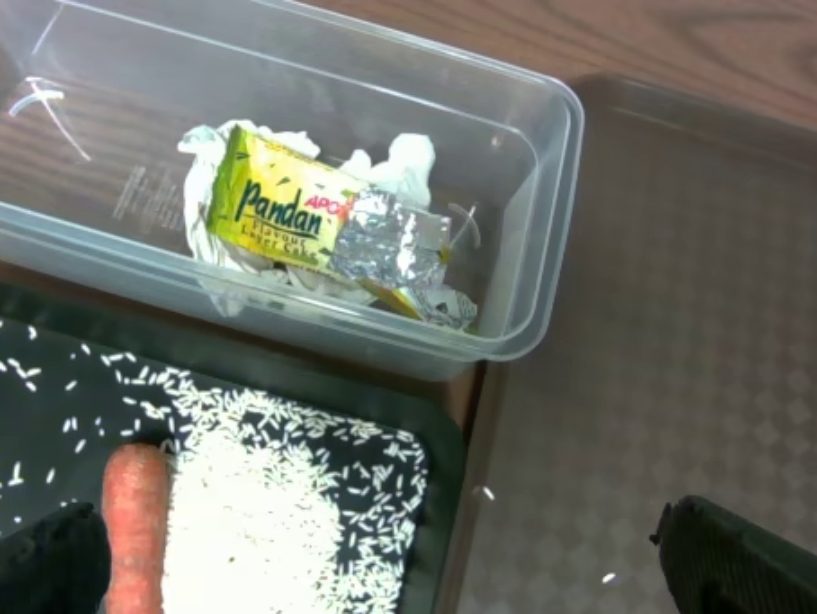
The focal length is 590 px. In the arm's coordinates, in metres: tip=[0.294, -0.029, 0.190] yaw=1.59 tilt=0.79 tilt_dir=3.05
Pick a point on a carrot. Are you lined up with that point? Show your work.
Carrot: at (137, 467)
Spot straight below the gripper: (331, 528)
Offset right in the image ~ -0.087 m
Offset up in the image ~ 0.025 m
Image right, in the arm's axes = (cos(yaw), sin(yaw)) = (cos(1.59), sin(1.59)) = (-0.019, 1.000)
Image up, in the arm's axes = (-sin(yaw), cos(yaw)) = (-1.000, -0.019)
Move = offset right * image right + offset up * image up = -0.087 * (-0.019, 1.000) + 0.025 * (-1.000, -0.019) = (-0.023, -0.087) m
Goal = tip + move = (0.294, -0.029) + (-0.023, -0.087) = (0.271, -0.116) m
Distance to move = sqrt((-0.023)**2 + (-0.087)**2) = 0.090 m
Lined up (within 0.02 m)? 0.090 >= 0.02, so no
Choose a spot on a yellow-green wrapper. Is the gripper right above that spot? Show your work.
Yellow-green wrapper: at (281, 195)
Spot straight below the gripper: (331, 528)
Offset right in the image ~ -0.030 m
Offset up in the image ~ 0.151 m
Image right, in the arm's axes = (cos(yaw), sin(yaw)) = (cos(1.59), sin(1.59)) = (-0.019, 1.000)
Image up, in the arm's axes = (-sin(yaw), cos(yaw)) = (-1.000, -0.019)
Move = offset right * image right + offset up * image up = -0.030 * (-0.019, 1.000) + 0.151 * (-1.000, -0.019) = (-0.150, -0.033) m
Goal = tip + move = (0.294, -0.029) + (-0.150, -0.033) = (0.144, -0.062) m
Distance to move = sqrt((-0.150)**2 + (-0.033)**2) = 0.154 m
Lined up (within 0.02 m)? 0.154 >= 0.02, so no
